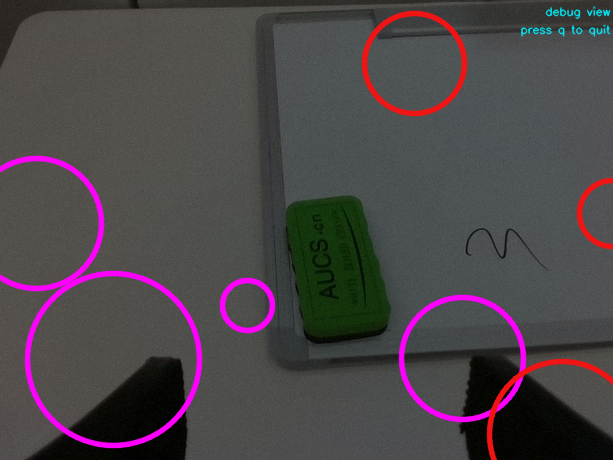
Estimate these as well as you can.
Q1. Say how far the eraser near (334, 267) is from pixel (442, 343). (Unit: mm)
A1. 89mm

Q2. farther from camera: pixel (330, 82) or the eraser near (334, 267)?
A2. It would be pixel (330, 82).

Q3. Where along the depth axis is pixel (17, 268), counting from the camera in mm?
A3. 430mm from the camera.

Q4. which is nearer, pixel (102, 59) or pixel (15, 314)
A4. Looks like pixel (15, 314).

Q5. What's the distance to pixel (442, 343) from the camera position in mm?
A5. I'd estimate 397mm.

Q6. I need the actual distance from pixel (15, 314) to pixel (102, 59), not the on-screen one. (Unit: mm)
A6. Roughly 271mm.

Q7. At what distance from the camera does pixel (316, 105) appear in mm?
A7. Pixel (316, 105) sits about 531mm away.

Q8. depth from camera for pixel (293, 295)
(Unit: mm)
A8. I'd estimate 415mm.

